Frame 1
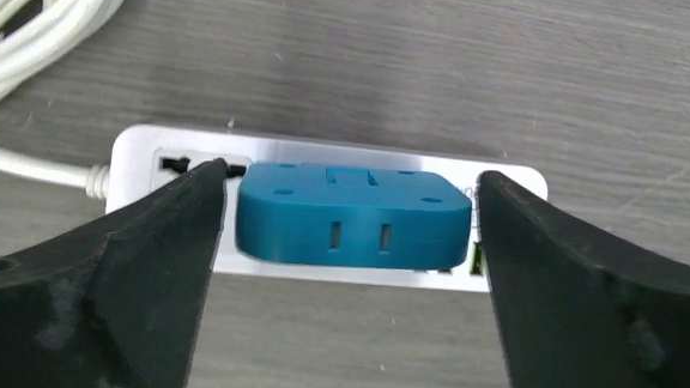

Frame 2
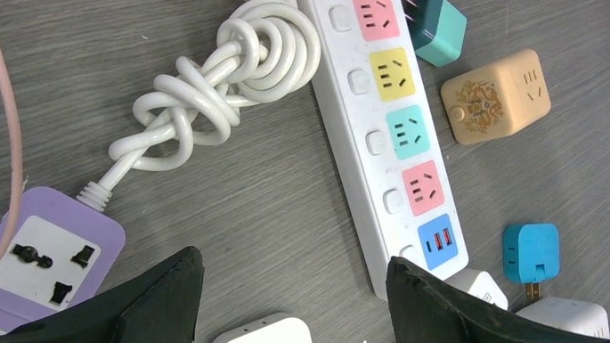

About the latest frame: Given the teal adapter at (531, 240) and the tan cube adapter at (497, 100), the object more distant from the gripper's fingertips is the teal adapter.
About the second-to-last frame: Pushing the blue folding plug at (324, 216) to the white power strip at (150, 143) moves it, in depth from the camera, farther
